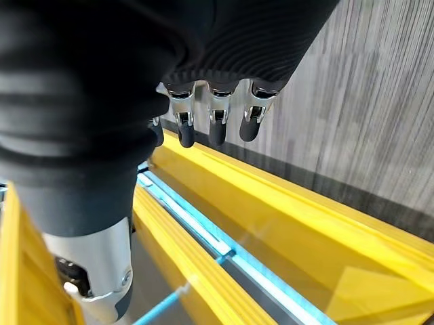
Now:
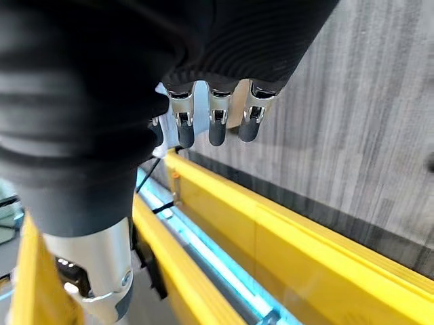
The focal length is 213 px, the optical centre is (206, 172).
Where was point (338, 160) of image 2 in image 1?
hidden
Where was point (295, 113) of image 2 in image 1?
hidden
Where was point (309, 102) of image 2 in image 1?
hidden
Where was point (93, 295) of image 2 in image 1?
on the gripper
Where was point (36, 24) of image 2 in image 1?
on the gripper
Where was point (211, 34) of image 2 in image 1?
on the gripper
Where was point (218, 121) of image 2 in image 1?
on the gripper
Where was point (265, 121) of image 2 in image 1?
hidden
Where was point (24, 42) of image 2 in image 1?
on the gripper
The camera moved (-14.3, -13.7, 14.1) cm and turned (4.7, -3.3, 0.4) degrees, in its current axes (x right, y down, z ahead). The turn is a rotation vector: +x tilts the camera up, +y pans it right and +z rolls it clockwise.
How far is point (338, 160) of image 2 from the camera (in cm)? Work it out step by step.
Same point in image 1: hidden, so can't triangulate
Depth ~ 59.3 cm
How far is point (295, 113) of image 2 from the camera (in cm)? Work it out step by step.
Same point in image 1: hidden, so can't triangulate
Depth ~ 64.0 cm
